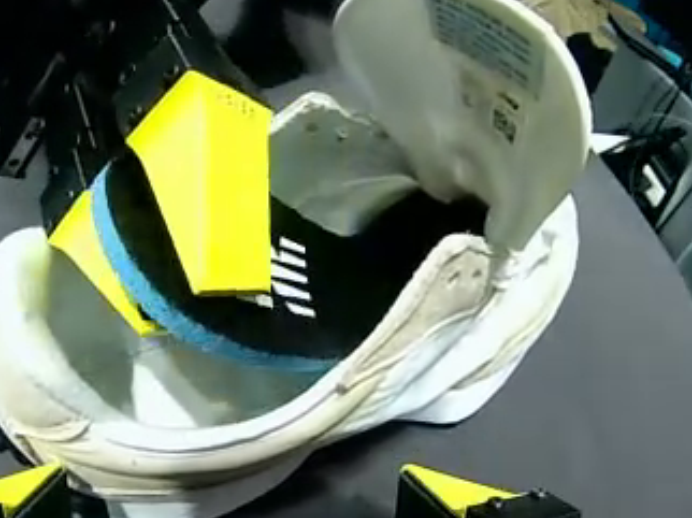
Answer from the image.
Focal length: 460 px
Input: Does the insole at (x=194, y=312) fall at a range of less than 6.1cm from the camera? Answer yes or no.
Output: no
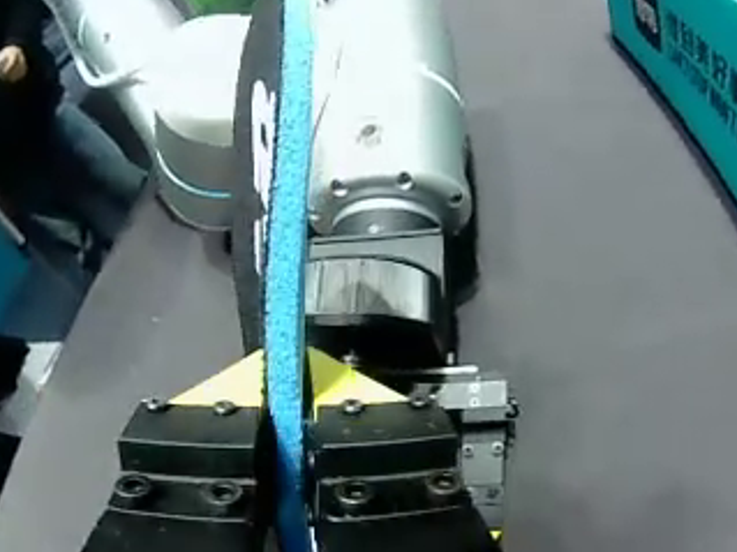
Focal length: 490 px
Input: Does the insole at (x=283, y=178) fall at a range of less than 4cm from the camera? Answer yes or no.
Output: no
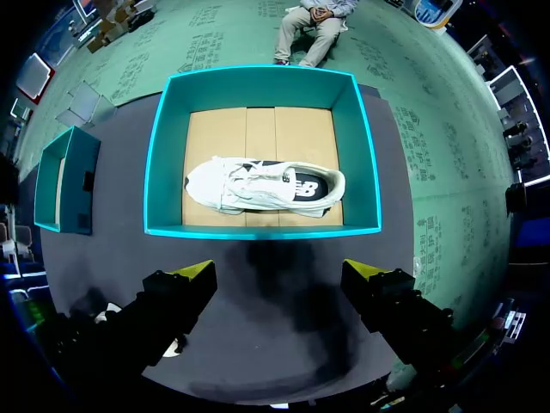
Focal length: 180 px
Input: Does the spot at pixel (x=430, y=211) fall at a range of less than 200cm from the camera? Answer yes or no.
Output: yes
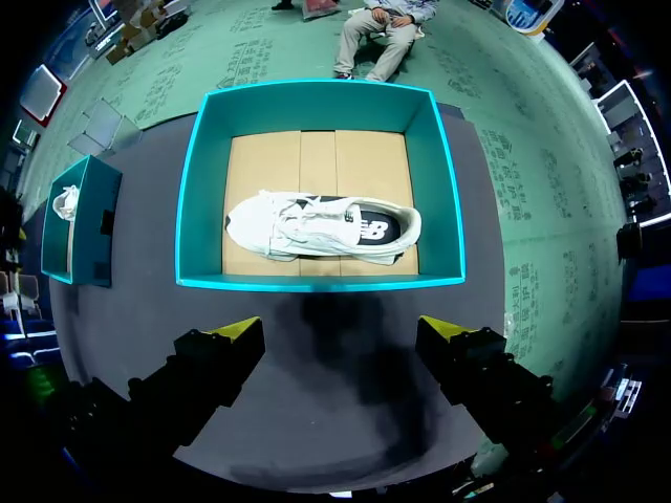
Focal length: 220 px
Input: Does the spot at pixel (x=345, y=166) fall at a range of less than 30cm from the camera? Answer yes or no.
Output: no
